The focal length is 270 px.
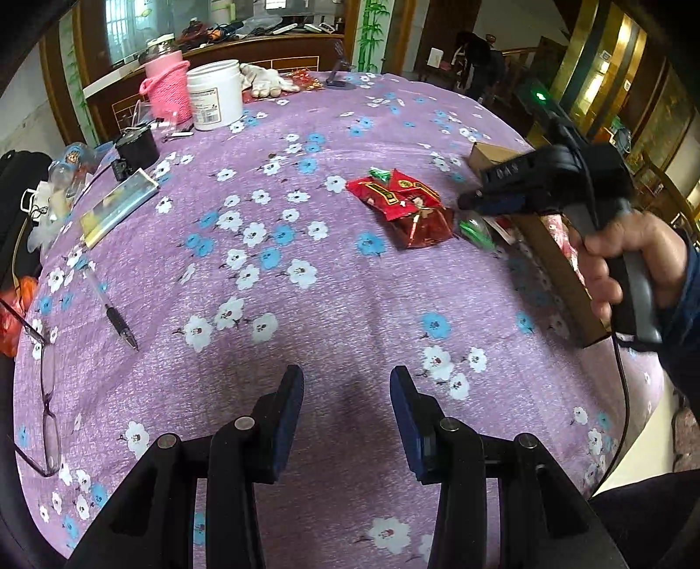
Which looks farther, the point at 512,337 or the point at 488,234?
the point at 488,234

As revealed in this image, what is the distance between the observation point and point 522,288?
0.741 feet

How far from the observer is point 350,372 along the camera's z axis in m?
0.172

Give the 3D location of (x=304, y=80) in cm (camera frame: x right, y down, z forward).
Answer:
(-8.9, -47.0, 42.3)

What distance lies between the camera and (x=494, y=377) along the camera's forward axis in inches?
7.02

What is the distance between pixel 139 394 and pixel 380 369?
17.5 cm

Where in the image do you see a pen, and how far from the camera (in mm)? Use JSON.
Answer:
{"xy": [115, 315], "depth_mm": 164}

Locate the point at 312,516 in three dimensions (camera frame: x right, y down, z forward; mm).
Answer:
(-20, 127, 121)

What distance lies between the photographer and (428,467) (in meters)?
0.065

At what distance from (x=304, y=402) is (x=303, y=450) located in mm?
31

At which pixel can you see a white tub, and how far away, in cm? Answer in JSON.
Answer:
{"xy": [215, 102], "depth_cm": 27.7}

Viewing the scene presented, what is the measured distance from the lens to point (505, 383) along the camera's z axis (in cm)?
17.6

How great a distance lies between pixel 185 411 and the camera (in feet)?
0.473

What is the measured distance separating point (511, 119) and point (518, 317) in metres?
3.122

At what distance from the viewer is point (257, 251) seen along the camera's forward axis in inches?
8.34

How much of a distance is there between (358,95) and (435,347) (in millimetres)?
510

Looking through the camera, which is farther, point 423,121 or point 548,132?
point 423,121

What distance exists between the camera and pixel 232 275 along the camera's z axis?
198 mm

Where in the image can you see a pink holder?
(165,90)
